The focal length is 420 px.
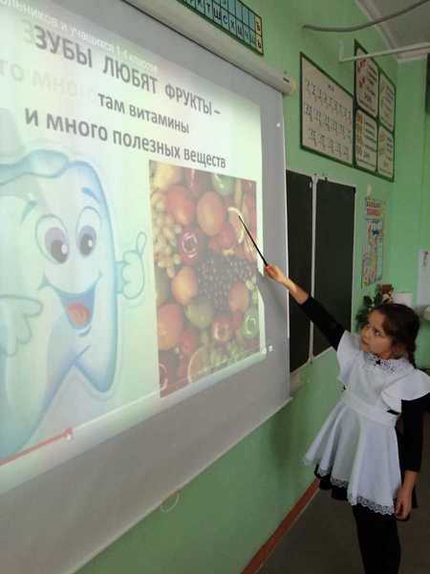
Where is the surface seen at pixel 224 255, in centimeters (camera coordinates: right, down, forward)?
(3, -10, 128)

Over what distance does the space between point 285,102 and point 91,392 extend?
1398 mm

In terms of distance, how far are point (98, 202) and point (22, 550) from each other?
687 millimetres

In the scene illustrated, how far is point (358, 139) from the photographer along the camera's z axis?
99.0 inches

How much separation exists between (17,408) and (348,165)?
2.18 m

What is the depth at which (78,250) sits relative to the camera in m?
0.85

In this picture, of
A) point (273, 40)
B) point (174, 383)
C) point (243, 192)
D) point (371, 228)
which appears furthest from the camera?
point (371, 228)

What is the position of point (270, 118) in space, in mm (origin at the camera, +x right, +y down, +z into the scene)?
(202, -609, 1506)

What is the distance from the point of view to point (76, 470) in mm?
870

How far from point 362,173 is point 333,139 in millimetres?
567

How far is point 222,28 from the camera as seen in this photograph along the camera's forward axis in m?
1.33

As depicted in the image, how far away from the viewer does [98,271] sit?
0.88 m

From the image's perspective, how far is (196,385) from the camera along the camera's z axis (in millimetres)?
1198

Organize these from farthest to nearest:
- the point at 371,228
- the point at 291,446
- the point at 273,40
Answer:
1. the point at 371,228
2. the point at 291,446
3. the point at 273,40

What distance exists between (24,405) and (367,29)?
2.88 metres

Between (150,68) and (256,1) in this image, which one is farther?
(256,1)

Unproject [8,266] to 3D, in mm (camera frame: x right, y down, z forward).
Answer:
(-360, -36, 726)

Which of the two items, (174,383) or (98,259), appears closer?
(98,259)

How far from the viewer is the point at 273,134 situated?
5.00 feet

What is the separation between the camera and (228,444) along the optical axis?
1.37 meters

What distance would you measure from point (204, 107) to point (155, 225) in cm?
39

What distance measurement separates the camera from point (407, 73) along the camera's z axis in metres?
3.28

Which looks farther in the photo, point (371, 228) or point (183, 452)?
point (371, 228)
